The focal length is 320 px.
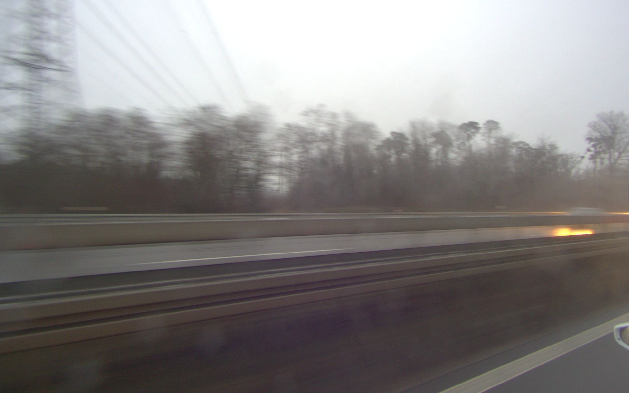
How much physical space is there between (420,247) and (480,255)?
0.90 metres

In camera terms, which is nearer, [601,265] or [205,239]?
[205,239]

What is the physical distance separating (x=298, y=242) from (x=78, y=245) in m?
1.91

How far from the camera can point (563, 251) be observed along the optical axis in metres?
5.90

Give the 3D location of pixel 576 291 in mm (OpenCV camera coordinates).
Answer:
(4137, 1422, 5149)

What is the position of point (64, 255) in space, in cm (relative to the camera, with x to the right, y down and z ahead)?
(-189, 41, 242)

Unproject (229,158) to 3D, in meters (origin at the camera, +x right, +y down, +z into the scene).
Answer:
(-9.62, -4.31, 35.31)

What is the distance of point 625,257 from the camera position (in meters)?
8.00

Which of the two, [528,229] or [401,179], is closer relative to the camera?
[528,229]

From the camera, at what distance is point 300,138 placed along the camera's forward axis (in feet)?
211

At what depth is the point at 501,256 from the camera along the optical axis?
5.10 meters

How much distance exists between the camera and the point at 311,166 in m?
67.8

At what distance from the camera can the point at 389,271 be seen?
3.87m

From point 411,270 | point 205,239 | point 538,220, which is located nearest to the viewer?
point 205,239

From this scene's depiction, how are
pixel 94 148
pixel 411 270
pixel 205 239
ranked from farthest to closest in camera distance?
pixel 94 148
pixel 411 270
pixel 205 239

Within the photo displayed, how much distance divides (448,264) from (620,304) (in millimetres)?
2903

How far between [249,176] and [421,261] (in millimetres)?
31556

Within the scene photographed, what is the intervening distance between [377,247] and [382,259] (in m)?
0.16

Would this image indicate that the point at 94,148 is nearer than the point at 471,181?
Yes

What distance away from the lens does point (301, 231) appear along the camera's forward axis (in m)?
3.46

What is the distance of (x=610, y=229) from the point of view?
835cm

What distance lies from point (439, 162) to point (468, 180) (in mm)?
13373

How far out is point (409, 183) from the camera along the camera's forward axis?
183ft
